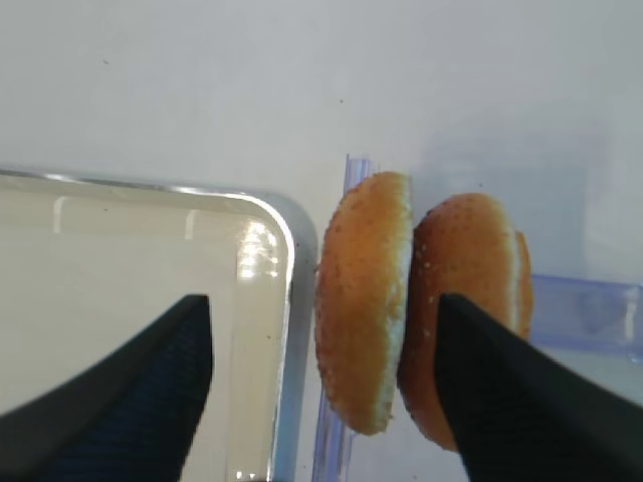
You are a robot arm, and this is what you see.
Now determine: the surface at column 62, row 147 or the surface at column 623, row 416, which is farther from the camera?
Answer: the surface at column 62, row 147
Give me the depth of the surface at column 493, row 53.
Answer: 23.6 cm
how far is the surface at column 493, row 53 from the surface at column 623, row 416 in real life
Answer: 20.4 cm
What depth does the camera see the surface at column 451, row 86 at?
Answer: 23.8 cm
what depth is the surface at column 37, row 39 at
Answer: 26.5 cm
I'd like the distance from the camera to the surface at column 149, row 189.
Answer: 24.7 cm
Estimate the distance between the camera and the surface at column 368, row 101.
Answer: 24.4 cm
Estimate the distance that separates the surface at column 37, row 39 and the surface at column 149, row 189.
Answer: 10.7 cm
